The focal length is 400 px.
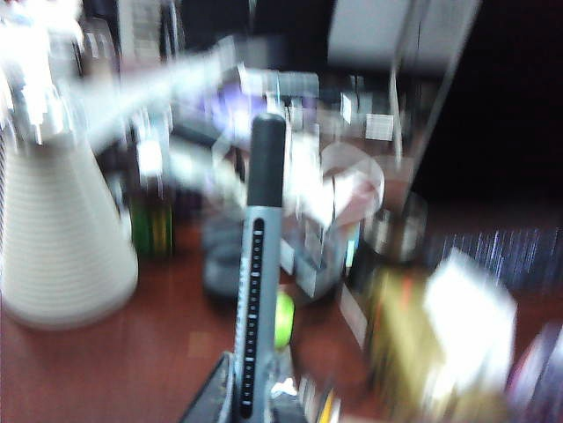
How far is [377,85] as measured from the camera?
1.036 metres

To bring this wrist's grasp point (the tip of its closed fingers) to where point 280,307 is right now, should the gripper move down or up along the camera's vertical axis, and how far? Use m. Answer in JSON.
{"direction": "down", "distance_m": 0.075}

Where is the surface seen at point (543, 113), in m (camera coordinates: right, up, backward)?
(0.343, 0.129, -0.537)

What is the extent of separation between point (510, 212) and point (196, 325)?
505mm

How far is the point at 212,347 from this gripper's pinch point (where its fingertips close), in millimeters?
430

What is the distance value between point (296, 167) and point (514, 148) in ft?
1.323

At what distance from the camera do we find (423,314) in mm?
465

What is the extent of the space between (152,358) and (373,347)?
27.3 cm

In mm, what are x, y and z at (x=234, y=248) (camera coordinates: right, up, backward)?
(-76, -55, -582)

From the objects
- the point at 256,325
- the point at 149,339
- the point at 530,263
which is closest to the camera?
the point at 256,325

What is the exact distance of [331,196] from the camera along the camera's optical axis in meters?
0.808

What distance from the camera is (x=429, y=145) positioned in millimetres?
539

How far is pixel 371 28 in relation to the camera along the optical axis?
943 mm

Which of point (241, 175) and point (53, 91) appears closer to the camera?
point (53, 91)

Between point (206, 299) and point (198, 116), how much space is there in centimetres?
49.3

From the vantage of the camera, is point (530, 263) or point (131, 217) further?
point (530, 263)

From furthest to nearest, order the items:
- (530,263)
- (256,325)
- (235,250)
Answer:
(530,263) > (235,250) > (256,325)

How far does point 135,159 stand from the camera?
0.545 metres

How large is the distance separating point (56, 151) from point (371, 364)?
0.443 m

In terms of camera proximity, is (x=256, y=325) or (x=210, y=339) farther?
(x=210, y=339)

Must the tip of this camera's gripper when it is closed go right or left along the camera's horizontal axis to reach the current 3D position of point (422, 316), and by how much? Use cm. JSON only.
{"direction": "right", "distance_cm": 16.5}

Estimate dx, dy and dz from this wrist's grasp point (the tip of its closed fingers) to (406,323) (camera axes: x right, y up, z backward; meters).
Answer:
(0.145, -0.091, -0.359)

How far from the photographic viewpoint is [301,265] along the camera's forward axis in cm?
59.6

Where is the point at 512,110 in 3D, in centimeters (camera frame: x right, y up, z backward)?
(29.5, 13.0, -52.5)

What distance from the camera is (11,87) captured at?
39.9 cm

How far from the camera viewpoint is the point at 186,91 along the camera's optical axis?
24.12 inches

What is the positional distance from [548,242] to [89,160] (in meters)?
0.719
